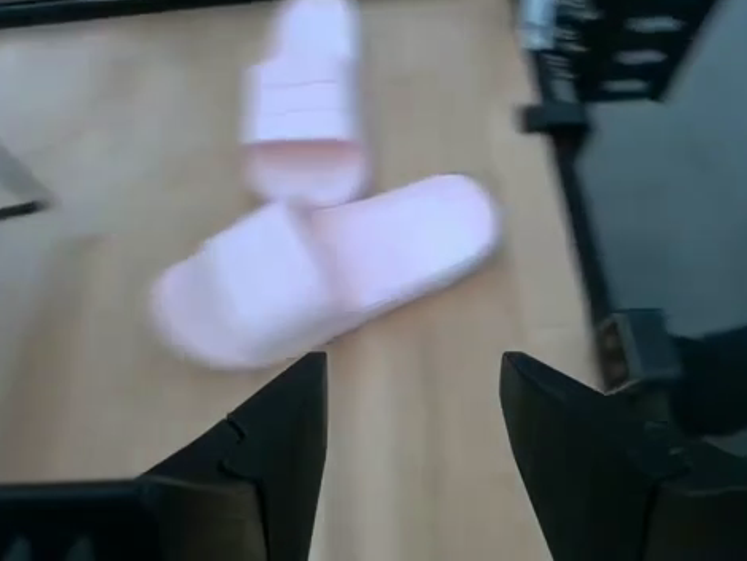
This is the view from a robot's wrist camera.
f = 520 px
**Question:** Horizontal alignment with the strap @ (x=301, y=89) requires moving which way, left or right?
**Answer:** left

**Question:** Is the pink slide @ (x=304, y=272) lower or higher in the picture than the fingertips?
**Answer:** higher

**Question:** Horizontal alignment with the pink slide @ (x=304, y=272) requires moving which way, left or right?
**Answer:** left

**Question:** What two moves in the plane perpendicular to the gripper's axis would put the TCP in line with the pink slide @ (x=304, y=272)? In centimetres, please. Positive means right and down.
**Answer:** [-5.0, 5.1]

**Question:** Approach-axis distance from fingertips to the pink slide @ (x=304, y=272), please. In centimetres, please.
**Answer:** 21.0

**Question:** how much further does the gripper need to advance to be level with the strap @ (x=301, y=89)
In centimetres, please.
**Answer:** 36.3

